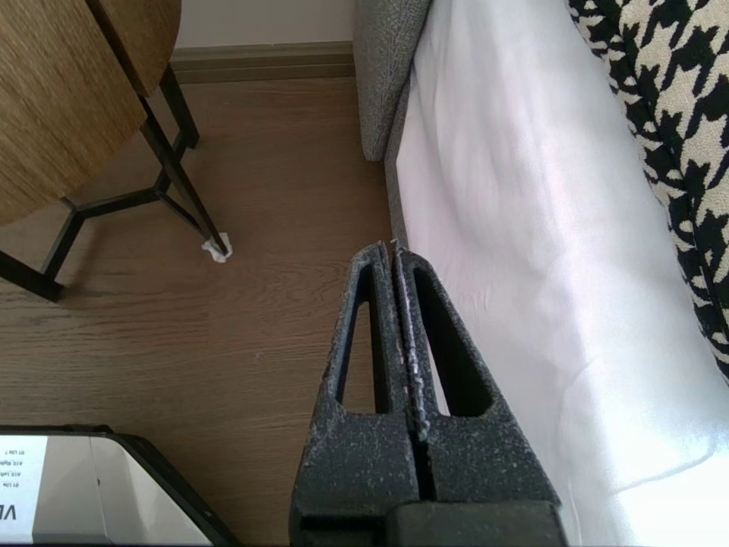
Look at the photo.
Question: Tell me whether the point at 557,66 is closer to the camera than the floor at 156,341. Answer yes or no.
Answer: yes

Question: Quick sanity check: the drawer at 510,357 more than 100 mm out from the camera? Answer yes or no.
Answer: no drawer visible

Question: Distance between the point at 149,367 and the point at 115,244 please
(Unit: mm) Leave out the unit.
Answer: 212

Question: How far is the point at 532,23 from where the picture was taken in mm? Leave out the unit.
Answer: 259

